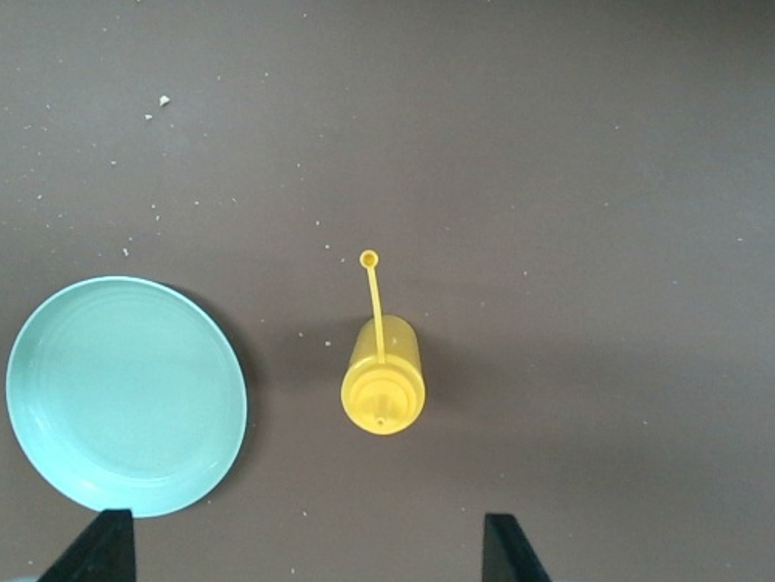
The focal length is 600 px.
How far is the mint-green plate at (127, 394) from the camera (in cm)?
49.5
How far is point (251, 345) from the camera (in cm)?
48.9
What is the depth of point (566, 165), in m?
0.451
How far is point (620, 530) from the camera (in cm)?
48.7
